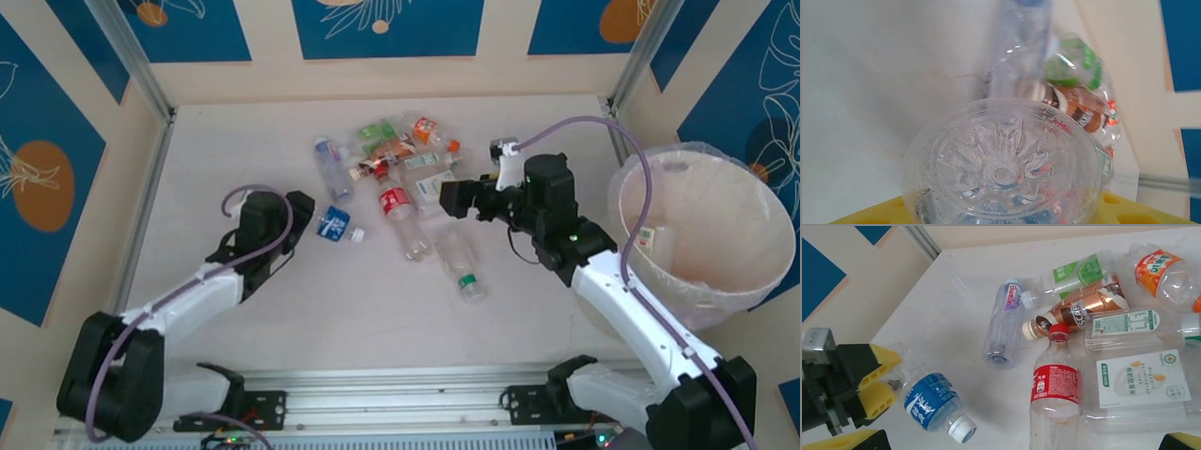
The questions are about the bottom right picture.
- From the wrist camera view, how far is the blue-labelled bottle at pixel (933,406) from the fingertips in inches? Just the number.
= 9.8
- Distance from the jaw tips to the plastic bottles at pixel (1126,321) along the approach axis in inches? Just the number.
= 9.6
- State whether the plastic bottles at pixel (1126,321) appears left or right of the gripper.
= right
